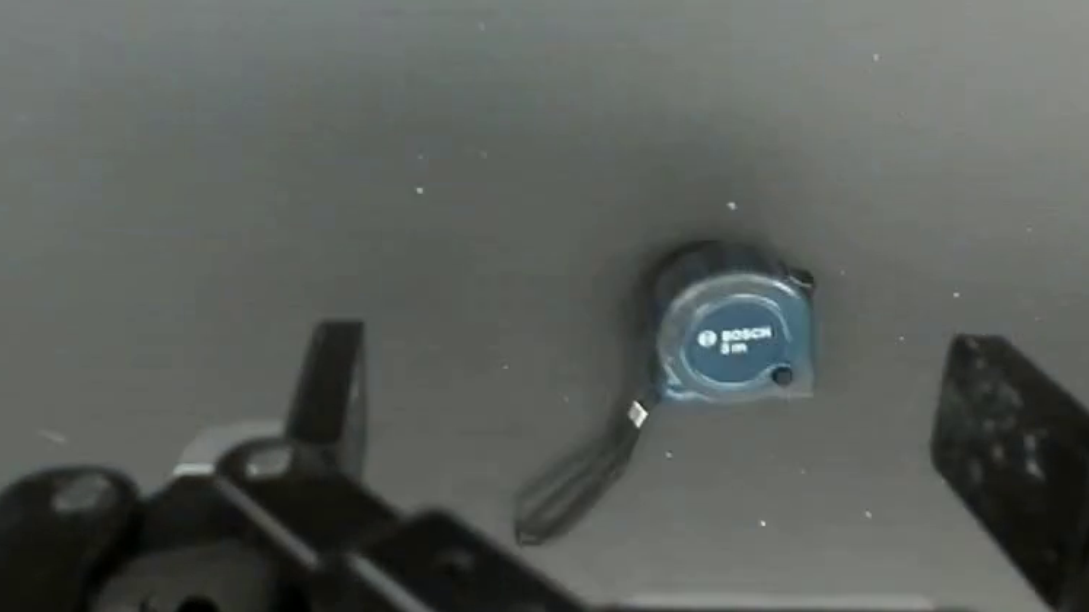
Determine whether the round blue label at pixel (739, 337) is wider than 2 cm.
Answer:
yes
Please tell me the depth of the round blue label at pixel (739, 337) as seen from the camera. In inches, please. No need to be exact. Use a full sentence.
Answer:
Measured from the camera, the round blue label at pixel (739, 337) is 16 in away.
